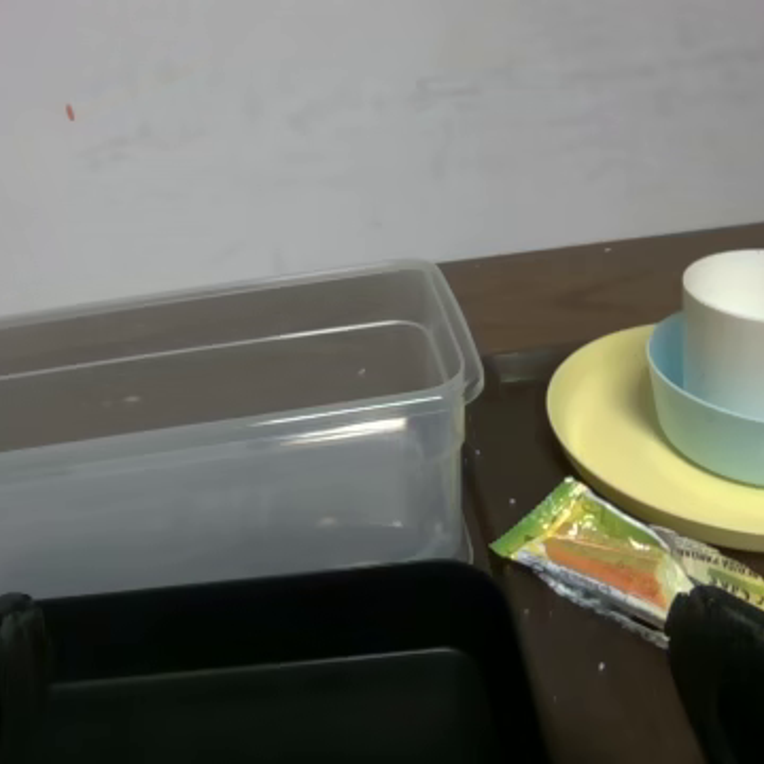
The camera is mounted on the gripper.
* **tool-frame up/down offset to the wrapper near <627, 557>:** down 12.3 cm
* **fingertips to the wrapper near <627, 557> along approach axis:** 16.0 cm
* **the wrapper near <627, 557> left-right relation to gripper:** right
